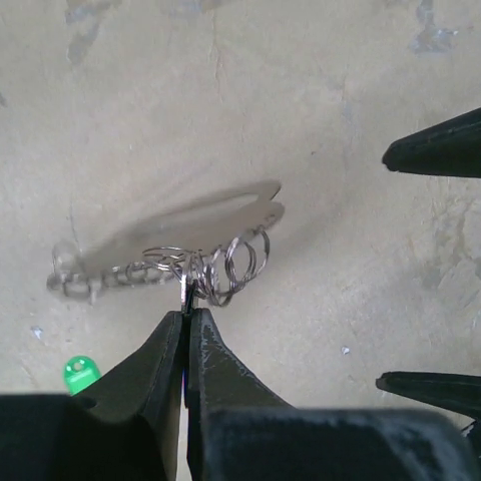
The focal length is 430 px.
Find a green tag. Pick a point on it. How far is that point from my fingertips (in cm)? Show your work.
Where the fingertips would meet: pixel (190, 317), depth: about 14.8 cm
Green tag: pixel (80, 368), depth: about 28.7 cm
Ahead = object depth - fingertip depth = 28.7 - 14.8 = 13.9 cm
Right of the fingertips: about -8.1 cm
Down from the fingertips: about 5.8 cm
Straight-line distance = sqrt(ahead^2 + right^2 + down^2) = sqrt(13.9^2 + (-8.1)^2 + 5.8^2) = 17.1 cm
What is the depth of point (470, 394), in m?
0.11
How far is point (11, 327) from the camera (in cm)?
28.6
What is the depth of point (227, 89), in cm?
29.4
